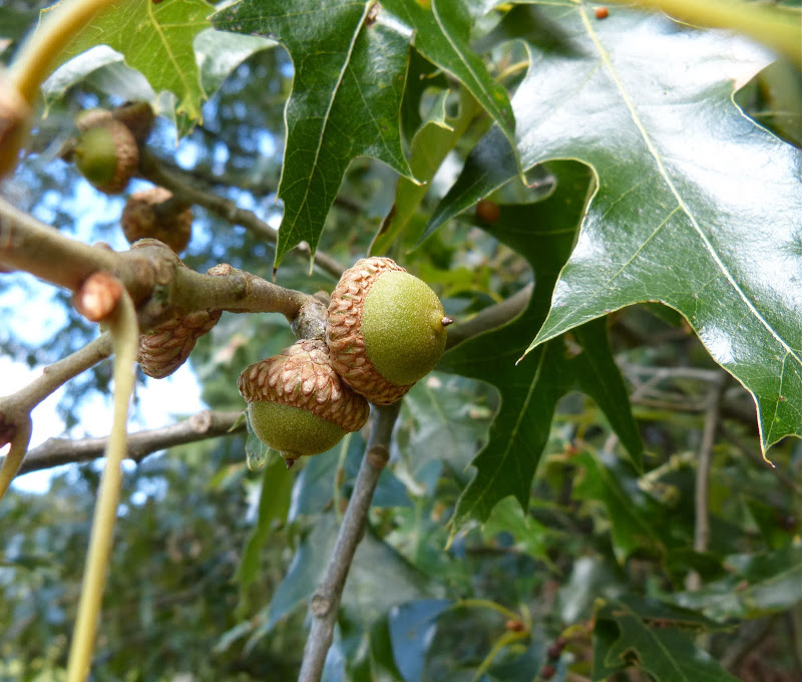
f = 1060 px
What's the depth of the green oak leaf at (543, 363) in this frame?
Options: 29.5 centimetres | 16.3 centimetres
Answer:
16.3 centimetres
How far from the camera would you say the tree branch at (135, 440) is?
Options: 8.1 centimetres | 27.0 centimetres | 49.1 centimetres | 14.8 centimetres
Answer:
14.8 centimetres
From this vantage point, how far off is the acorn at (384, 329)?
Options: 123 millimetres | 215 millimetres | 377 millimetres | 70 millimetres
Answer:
123 millimetres
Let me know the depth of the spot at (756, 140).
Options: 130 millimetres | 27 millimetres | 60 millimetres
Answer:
130 millimetres
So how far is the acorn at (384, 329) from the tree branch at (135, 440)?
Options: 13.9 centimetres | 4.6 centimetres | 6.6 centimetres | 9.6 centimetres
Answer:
4.6 centimetres
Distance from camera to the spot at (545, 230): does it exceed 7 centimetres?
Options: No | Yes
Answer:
Yes
